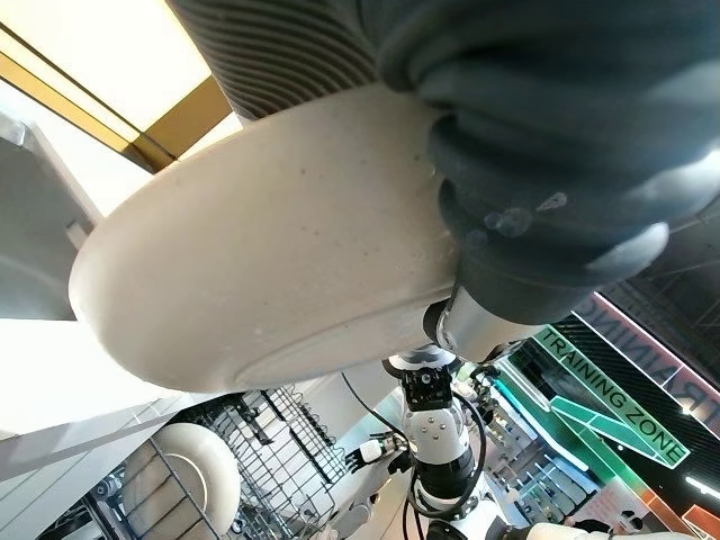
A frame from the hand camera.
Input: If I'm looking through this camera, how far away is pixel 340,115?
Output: 9.7 centimeters
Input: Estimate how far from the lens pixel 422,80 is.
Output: 6.7 centimeters
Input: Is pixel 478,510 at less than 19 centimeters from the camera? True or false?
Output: False
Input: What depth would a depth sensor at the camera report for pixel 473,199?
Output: 7.9 centimeters
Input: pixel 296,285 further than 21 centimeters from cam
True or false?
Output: False
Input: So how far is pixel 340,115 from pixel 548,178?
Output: 5.8 centimeters
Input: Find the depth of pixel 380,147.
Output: 11.0 centimeters
